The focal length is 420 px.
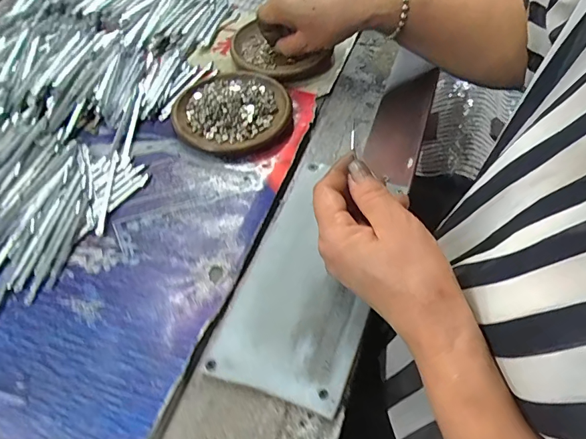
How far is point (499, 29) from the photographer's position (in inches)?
15.65

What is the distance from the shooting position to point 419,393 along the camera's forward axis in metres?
0.297

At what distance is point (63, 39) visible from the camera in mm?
439

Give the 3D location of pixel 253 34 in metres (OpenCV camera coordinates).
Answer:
(-0.046, -0.215, 0.486)

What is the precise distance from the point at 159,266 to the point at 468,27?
13.87 inches

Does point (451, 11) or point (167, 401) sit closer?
point (167, 401)

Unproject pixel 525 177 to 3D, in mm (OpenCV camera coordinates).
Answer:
(141, -26, 253)

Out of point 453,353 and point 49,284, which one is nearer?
point 453,353

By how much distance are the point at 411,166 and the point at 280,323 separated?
0.190 metres

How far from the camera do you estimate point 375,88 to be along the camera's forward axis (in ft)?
1.479

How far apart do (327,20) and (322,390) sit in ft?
1.080

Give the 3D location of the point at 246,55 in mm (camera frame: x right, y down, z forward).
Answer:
(-52, -182, 466)

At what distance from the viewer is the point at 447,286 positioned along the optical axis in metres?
0.226

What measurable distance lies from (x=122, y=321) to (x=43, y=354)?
0.180ft

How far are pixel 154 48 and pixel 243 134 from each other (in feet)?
0.581

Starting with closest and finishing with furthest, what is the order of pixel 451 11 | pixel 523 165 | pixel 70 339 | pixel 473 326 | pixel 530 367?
pixel 530 367, pixel 473 326, pixel 523 165, pixel 70 339, pixel 451 11

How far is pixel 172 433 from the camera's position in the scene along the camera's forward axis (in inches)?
10.43

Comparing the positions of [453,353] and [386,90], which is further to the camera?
[386,90]

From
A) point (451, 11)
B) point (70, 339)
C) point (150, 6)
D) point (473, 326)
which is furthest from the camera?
point (150, 6)

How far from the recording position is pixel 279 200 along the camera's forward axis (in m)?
0.364

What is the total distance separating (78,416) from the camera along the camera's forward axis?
0.889 ft

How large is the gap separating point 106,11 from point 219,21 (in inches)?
5.15

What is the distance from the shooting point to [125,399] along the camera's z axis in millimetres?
276
